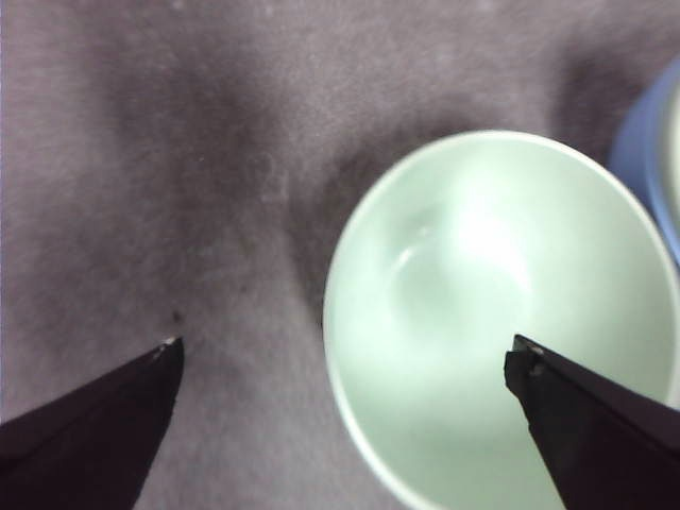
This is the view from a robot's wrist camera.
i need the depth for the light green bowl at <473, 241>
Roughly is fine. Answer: 22 centimeters
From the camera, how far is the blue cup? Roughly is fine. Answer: 20 centimeters
